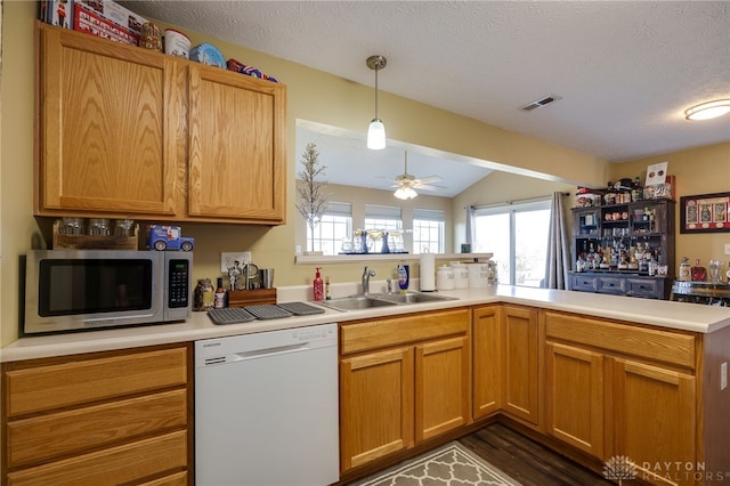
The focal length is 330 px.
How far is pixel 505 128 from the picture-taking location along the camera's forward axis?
3334 mm

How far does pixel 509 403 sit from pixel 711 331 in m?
1.18

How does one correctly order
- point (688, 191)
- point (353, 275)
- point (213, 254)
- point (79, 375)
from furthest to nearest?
point (688, 191), point (353, 275), point (213, 254), point (79, 375)

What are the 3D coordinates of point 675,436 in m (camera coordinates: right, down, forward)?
(1.38, 0.86, 1.48)

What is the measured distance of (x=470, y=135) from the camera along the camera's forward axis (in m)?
3.07

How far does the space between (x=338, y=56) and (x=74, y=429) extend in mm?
2159

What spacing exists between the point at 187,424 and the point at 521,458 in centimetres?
180

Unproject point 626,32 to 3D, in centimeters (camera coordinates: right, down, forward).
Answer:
(143, -115, 182)

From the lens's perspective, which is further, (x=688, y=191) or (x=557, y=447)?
(x=688, y=191)

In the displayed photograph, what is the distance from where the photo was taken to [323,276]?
227 centimetres

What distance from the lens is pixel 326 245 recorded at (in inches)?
259

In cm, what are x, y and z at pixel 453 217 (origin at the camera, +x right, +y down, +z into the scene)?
(213, -62, 802)

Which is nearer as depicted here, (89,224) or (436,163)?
(89,224)

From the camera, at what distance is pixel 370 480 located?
1.76 metres

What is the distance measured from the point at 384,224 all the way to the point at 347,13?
5579mm

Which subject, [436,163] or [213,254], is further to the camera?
[436,163]

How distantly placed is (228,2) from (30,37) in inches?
31.3

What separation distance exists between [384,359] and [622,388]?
118cm

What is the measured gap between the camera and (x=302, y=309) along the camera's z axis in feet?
5.72

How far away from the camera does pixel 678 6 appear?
162 centimetres

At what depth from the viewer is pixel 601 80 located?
2.35 m

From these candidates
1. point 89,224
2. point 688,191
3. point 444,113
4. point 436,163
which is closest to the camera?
point 89,224

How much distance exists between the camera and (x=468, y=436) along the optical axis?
2172 millimetres
